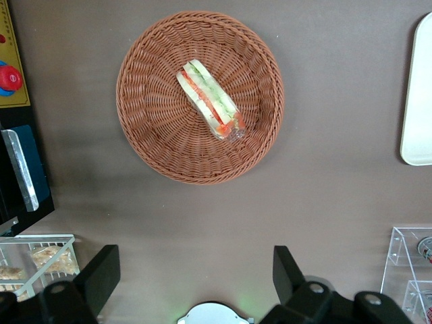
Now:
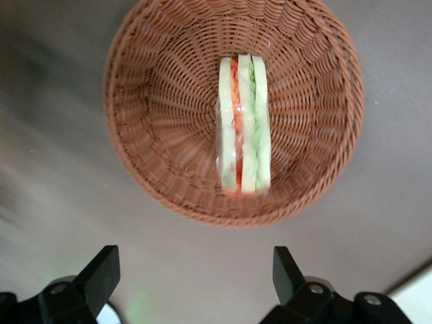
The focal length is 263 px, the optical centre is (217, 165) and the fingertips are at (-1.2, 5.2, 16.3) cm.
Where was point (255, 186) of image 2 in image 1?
[230, 117]
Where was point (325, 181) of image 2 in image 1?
[279, 98]
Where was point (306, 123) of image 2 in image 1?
[247, 76]
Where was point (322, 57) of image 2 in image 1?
[224, 34]
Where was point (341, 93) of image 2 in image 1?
[247, 43]
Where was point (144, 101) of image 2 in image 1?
[152, 131]
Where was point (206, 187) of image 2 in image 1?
[222, 157]
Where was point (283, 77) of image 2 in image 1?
[215, 61]
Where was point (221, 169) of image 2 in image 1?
[209, 125]
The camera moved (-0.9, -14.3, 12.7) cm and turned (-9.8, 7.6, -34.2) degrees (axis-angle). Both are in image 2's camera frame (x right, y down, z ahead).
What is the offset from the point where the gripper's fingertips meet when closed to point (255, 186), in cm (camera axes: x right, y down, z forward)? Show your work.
Match in image 1: (230, 117)
Lens distortion: small
Corrected for the turn = (230, 117) rotated by (9.8, -7.6, 34.2) degrees = (236, 78)
Disparity in y = 78 - 186 = -108 px
Pixels from centre = 78 - 165 = -87 px
Depth = (focal length * move down - pixels from centre * move ahead) / disparity = (263 * (-14.3) - (-87) * 12.7) / (-108) = (-3760.9 - (-1104.9)) / (-108) = -2656 / (-108) = 24.6 cm
Right of the camera = (x - centre x) * depth / focal length = (255 - 217) * 24.6 / 263 = 3.6 cm
Down from the camera = (y - centre y) * depth / focal length = (186 - 165) * 24.6 / 263 = 2.0 cm
Offset = (right, down, depth) - fingertips = (3.6, 2.0, 24.6) - (-1.2, 5.2, 16.3) = (4.8, -3.2, 8.3) cm
Between the fingers? no
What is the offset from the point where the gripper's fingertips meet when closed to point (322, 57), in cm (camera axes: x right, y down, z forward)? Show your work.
Match in image 1: (224, 34)
Lens distortion: small
Corrected for the turn = (224, 34) rotated by (9.8, -7.6, 34.2) degrees = (283, -3)
Disparity in y = -3 - 57 = -60 px
Pixels from centre = -3 - 165 = -168 px
Depth = (focal length * move down - pixels from centre * move ahead) / disparity = (263 * (-14.3) - (-168) * 12.7) / (-60) = (-3760.9 - (-2133.6)) / (-60) = -1627.3 / (-60) = 27.1 cm
Right of the camera ~ 11.0 cm
Down from the camera ~ -11.3 cm
Offset = (right, down, depth) - fingertips = (11.0, -11.3, 27.1) - (-1.2, 5.2, 16.3) = (12.2, -16.5, 10.8) cm
Between the fingers? no
